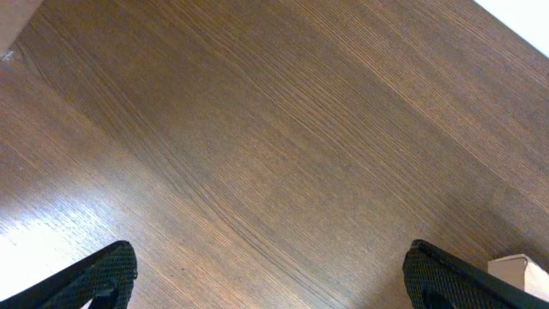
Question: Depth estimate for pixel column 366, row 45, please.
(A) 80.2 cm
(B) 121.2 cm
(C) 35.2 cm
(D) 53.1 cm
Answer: (C) 35.2 cm

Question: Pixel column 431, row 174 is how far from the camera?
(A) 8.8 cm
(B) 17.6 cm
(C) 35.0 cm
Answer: (C) 35.0 cm

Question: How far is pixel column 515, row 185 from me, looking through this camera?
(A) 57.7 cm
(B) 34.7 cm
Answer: (B) 34.7 cm

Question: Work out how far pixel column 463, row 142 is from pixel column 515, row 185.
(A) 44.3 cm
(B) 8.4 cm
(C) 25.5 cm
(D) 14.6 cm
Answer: (B) 8.4 cm

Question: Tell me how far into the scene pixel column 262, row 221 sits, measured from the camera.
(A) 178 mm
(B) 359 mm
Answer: (B) 359 mm

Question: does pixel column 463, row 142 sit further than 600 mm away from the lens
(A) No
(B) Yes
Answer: (A) No

